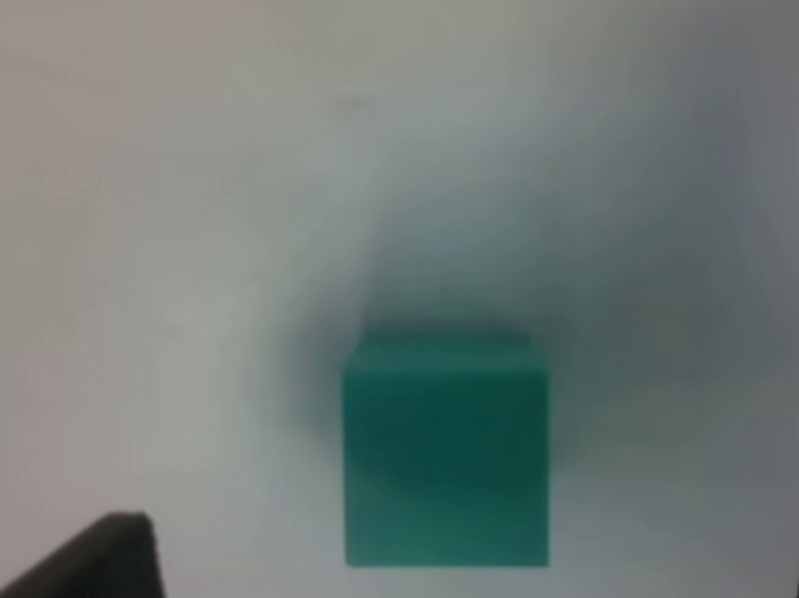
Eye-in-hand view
Measured from the fingertips, the small matte teal cube located at <445, 457> is 3.1 centimeters away.
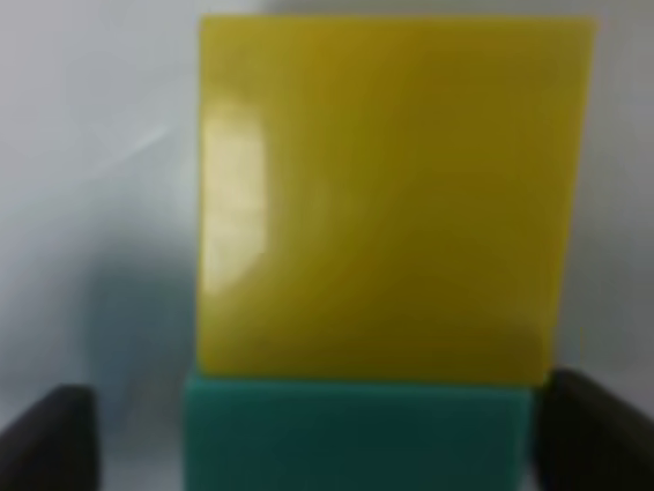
Measured from the fingertips, the teal cube located at <354, 443> is 2.4 centimeters away.
